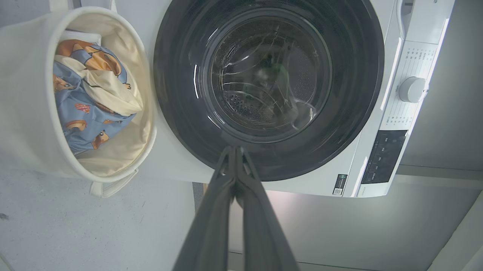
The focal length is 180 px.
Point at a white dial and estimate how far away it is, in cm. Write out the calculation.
Pixel: (412, 89)
Opposite edges: (397, 86), (423, 91)
Size in the image = sqrt((423 - 397)**2 + (91 - 86)**2) = 26 px
True size ~ 5.6 cm
Depth = focal length * true size / size in the image = 180 * 5.6 / 26 = 38.8 cm
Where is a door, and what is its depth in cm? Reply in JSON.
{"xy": [263, 87], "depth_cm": 45.9}
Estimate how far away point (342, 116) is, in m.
0.41
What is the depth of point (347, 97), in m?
0.40
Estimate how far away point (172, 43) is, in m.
0.39
